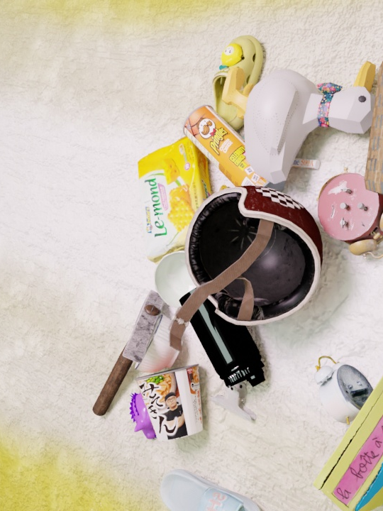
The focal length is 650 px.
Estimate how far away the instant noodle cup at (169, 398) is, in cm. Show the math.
Opposite edges: (167, 370), (182, 437)
Real size parallel to the image plane ~ 12.9 cm
Size in pixels = sqrt((182 - 167)**2 + (437 - 370)**2) = 69 px
Distance from the camera = focal length * real size / size in pixels = 650 * 12.9 / 69 = 121.5 cm
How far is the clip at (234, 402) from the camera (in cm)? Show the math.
Opposite edges: (237, 384), (252, 421)
Real size parallel to the image plane ~ 7.4 cm
Size in pixels = sqrt((252 - 237)**2 + (421 - 384)**2) = 40 px
Distance from the camera = focal length * real size / size in pixels = 650 * 7.4 / 40 = 120.2 cm
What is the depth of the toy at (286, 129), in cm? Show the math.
Opposite edges: (223, 99), (372, 99)
Real size parallel to the image plane ~ 25.8 cm
Size in pixels = 372 - 223 = 149 px
Distance from the camera = focal length * real size / size in pixels = 650 * 25.8 / 149 = 112.6 cm
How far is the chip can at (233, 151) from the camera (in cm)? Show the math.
Opposite edges: (197, 108), (273, 187)
Real size parallel to the image plane ~ 20.3 cm
Size in pixels = sqrt((273 - 197)**2 + (187 - 108)**2) = 110 px
Distance from the camera = focal length * real size / size in pixels = 650 * 20.3 / 110 = 120.0 cm
